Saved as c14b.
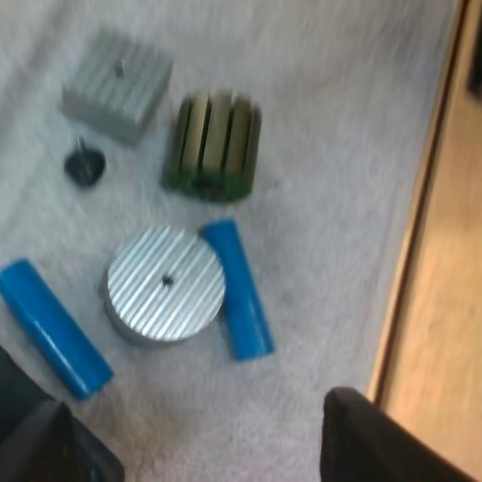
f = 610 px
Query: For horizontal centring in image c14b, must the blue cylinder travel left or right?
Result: right
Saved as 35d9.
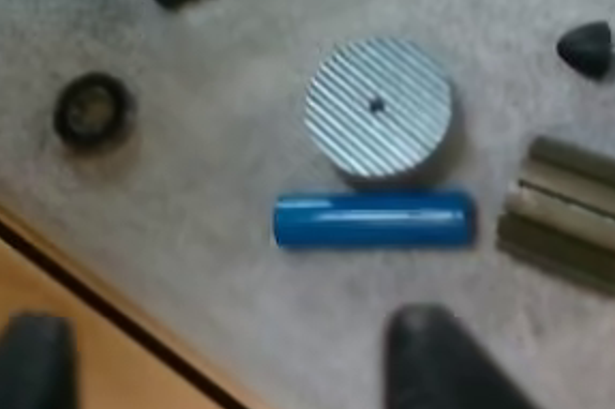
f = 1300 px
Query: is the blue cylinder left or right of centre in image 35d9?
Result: right
